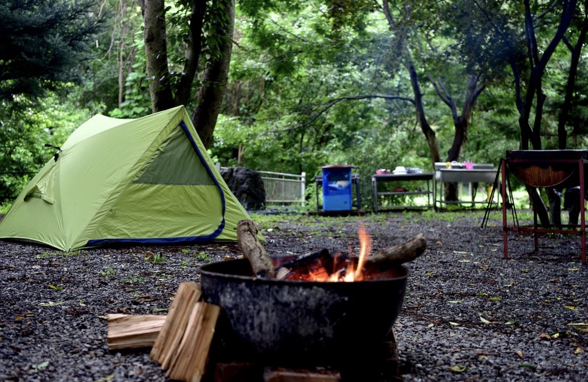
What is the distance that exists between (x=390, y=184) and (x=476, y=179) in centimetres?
281

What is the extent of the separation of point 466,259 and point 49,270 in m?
4.01

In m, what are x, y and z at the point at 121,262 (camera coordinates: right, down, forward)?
(-1.59, 0.66, 5.00)

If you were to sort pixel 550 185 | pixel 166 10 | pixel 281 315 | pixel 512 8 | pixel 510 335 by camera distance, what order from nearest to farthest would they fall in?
pixel 281 315 → pixel 510 335 → pixel 550 185 → pixel 166 10 → pixel 512 8

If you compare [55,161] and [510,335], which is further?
[55,161]

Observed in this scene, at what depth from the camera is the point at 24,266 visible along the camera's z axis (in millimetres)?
4766

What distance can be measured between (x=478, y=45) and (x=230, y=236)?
5.14 m

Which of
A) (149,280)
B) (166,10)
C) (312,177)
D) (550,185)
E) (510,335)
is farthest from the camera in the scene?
(312,177)

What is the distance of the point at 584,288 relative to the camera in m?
4.18

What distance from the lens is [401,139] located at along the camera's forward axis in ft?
68.4

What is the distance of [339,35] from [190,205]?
7.64 meters

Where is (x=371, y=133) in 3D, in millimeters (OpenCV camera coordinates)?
(3012, -2225, 21141)

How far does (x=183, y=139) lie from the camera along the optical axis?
6336 millimetres

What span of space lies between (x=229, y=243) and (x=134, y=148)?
1557mm

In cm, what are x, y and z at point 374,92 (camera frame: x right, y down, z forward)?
(279, -338, 1867)

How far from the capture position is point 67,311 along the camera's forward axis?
10.5ft

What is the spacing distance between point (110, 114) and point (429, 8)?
11751mm

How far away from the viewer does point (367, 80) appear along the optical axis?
18.1 metres

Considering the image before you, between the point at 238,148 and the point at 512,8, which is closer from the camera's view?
the point at 512,8

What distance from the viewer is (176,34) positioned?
260 inches

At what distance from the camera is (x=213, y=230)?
6.44m

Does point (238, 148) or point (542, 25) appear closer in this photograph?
point (542, 25)

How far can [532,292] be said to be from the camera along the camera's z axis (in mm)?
4047
